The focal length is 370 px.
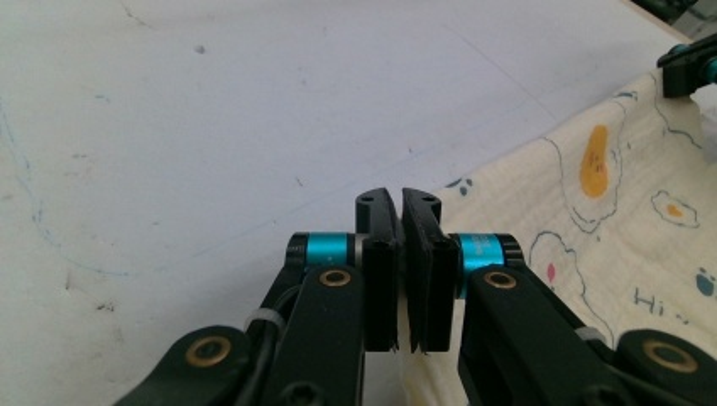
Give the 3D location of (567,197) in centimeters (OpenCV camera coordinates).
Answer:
(11.3, -0.3, 19.9)

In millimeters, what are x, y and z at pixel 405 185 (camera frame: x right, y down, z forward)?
(23, -9, 182)

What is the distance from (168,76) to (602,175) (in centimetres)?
25.0

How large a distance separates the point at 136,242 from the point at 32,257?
30 mm

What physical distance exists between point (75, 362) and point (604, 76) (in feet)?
1.30

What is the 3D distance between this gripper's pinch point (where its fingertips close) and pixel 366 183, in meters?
0.07

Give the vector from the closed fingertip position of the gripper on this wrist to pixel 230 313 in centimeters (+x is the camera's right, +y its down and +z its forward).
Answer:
(-5.4, 3.1, 1.3)

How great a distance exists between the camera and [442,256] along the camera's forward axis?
78mm

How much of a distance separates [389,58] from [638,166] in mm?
177

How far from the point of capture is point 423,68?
249 mm

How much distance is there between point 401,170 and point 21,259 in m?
0.15

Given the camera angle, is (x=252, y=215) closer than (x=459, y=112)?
Yes

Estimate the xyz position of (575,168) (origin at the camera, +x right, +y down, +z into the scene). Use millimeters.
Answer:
(123, -20, 206)

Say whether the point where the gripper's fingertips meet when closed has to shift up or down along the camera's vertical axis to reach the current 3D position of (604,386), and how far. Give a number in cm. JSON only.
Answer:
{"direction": "down", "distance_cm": 1.6}

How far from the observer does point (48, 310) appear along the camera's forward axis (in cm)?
11.4

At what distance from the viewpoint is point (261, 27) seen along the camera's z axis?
22.8 cm

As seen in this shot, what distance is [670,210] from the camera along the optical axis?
226mm

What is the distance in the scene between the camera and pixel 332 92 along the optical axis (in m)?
0.21

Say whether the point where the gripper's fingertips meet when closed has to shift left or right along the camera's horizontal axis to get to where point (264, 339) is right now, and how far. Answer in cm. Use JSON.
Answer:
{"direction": "left", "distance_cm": 2.6}

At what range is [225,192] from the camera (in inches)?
6.07

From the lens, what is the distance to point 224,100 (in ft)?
0.60

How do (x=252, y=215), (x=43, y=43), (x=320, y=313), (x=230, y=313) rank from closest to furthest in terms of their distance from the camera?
(x=320, y=313)
(x=230, y=313)
(x=252, y=215)
(x=43, y=43)

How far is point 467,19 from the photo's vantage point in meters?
0.31

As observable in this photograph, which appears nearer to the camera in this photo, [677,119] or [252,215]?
[252,215]

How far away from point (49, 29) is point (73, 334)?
15.9cm

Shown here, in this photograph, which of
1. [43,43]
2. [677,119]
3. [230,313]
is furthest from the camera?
[677,119]
